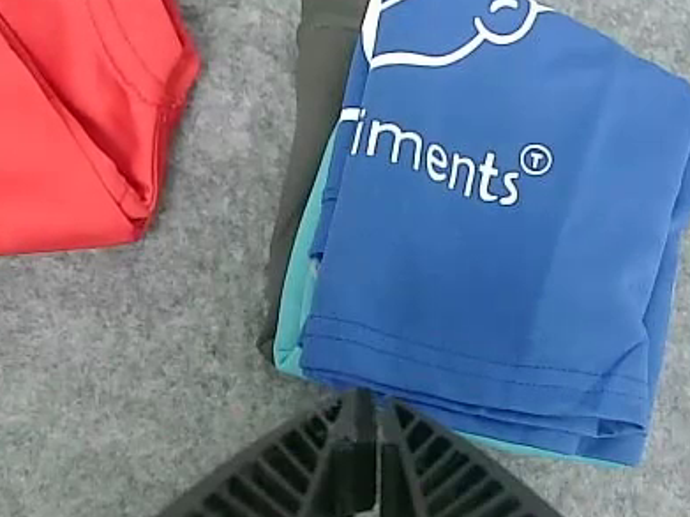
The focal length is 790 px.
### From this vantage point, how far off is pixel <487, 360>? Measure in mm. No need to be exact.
281 mm

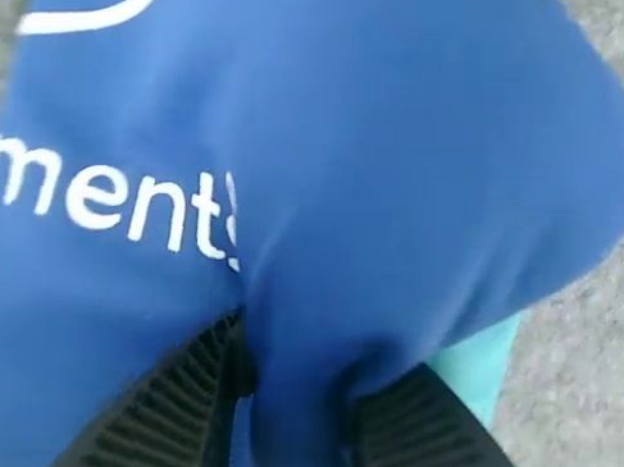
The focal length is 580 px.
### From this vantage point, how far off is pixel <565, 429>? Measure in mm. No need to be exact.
244 mm

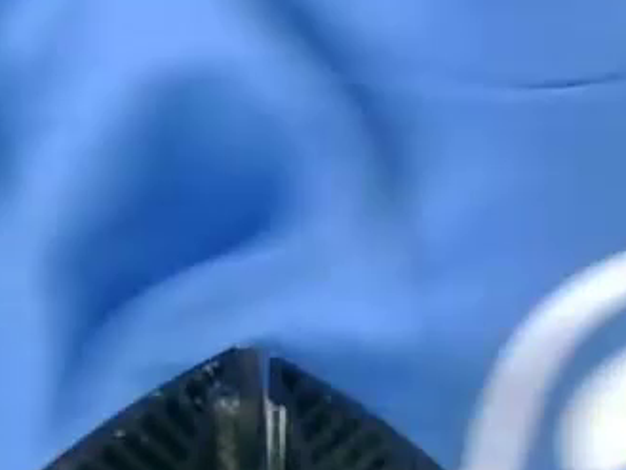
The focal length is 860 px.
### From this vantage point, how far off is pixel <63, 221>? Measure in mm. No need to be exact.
128 mm

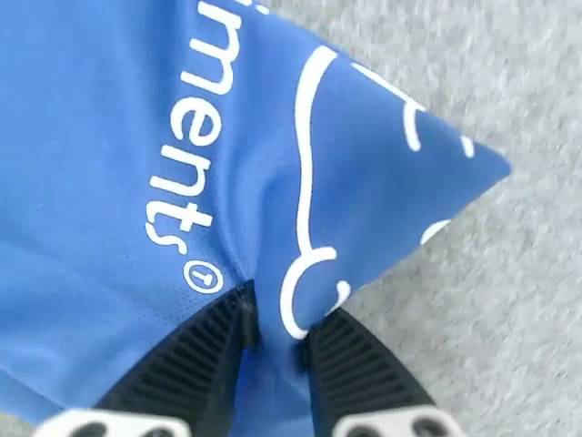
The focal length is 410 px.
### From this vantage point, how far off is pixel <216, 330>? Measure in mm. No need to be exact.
105 mm

